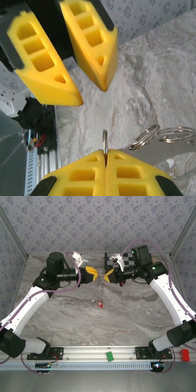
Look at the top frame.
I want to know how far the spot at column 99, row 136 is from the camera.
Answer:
approximately 19.3 inches
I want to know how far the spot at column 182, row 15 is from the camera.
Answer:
approximately 26.3 inches
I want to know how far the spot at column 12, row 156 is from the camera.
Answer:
approximately 23.0 inches
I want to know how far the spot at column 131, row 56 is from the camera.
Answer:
approximately 25.4 inches
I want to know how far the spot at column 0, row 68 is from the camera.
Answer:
approximately 28.5 inches
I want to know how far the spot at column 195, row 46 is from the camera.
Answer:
approximately 21.5 inches
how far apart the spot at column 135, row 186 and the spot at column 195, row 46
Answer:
approximately 24.7 inches
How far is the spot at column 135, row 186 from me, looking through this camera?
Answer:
approximately 2.3 inches
